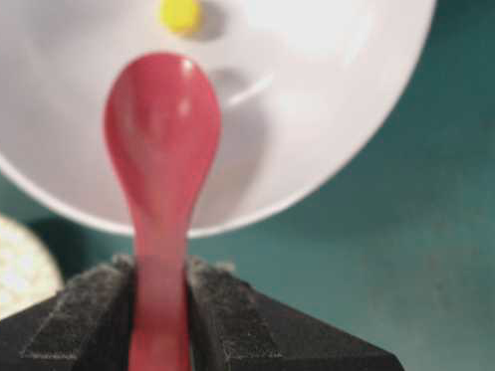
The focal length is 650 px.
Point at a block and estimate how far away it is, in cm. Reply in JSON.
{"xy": [178, 15], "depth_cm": 22.8}
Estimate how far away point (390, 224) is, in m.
0.25
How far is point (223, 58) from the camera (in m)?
0.24
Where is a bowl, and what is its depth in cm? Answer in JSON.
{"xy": [38, 99], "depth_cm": 22.9}
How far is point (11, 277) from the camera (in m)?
0.27
